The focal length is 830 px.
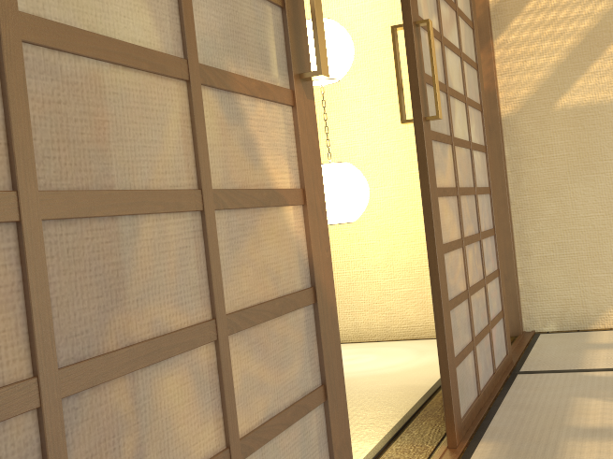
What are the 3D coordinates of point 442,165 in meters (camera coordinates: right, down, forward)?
(0.45, -0.21, 2.72)

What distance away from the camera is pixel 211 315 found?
3.78ft

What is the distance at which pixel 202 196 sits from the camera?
1149mm

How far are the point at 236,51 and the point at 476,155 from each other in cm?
224

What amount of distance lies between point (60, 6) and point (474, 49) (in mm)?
2928

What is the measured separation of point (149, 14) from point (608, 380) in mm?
2582

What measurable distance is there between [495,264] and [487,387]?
0.71m

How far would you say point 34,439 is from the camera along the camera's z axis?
2.62 ft

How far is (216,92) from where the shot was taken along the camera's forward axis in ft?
4.05

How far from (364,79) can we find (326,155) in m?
0.48

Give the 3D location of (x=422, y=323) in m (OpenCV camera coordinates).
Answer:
(0.65, 0.53, 4.66)

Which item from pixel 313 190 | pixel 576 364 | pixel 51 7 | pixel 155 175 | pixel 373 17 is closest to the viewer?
pixel 51 7

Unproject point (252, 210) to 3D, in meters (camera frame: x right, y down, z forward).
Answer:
(-0.09, -0.03, 1.31)

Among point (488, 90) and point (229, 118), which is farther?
point (488, 90)

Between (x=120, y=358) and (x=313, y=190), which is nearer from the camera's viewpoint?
(x=120, y=358)

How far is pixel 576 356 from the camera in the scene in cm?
363

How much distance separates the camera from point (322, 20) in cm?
155

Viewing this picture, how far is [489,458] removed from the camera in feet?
7.65

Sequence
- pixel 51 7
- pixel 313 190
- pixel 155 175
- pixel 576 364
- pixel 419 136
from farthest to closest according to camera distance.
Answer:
pixel 576 364 > pixel 419 136 > pixel 313 190 > pixel 155 175 > pixel 51 7

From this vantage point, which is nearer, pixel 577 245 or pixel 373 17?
pixel 577 245

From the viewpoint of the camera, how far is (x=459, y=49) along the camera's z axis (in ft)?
10.7

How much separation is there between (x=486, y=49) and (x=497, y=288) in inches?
57.8

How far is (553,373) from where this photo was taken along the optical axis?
3.34 meters
